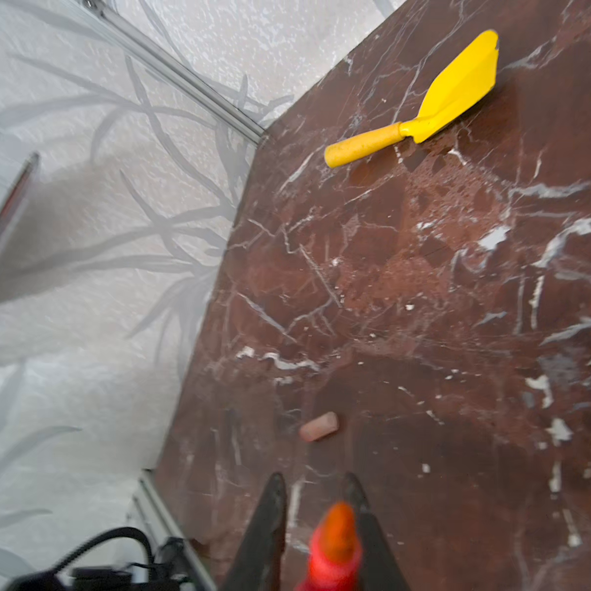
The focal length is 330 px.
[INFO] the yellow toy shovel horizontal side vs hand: right
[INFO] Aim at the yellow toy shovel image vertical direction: up
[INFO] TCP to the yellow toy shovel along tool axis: 27.7 centimetres
